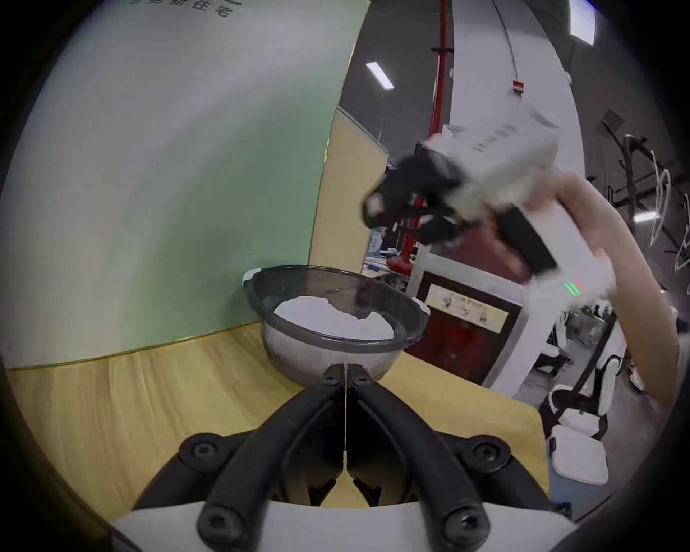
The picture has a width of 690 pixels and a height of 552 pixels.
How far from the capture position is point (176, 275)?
12.05 inches

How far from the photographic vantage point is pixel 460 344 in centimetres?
96.0

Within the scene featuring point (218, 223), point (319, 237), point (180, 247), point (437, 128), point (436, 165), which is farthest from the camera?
point (437, 128)

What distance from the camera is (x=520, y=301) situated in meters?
0.766

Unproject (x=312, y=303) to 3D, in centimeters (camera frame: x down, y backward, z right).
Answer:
(7.4, -54.8, -9.0)

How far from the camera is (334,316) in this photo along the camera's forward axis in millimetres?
543

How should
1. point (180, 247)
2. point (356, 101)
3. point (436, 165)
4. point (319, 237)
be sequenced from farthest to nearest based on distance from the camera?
point (356, 101) > point (319, 237) > point (180, 247) > point (436, 165)

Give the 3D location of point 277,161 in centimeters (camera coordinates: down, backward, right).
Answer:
(-26.8, -40.8, -15.7)

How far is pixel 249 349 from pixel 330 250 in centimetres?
44.5

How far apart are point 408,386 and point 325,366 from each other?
22.1 centimetres

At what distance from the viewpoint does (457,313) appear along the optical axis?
961 millimetres

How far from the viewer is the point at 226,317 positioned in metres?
0.420

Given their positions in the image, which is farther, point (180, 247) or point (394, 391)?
point (394, 391)

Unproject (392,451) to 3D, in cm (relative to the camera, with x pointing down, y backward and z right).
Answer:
(5.8, -5.0, 1.6)

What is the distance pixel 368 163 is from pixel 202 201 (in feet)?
2.123

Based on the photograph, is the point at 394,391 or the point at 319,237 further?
the point at 319,237

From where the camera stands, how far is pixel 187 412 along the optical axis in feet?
0.654

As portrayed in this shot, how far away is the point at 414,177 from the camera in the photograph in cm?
16.5

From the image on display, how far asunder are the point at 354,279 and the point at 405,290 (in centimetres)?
70.2

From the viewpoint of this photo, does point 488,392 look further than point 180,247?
Yes

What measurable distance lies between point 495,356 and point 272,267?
114.3 centimetres

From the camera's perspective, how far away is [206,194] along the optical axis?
1.025 ft

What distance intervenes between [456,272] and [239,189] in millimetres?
996
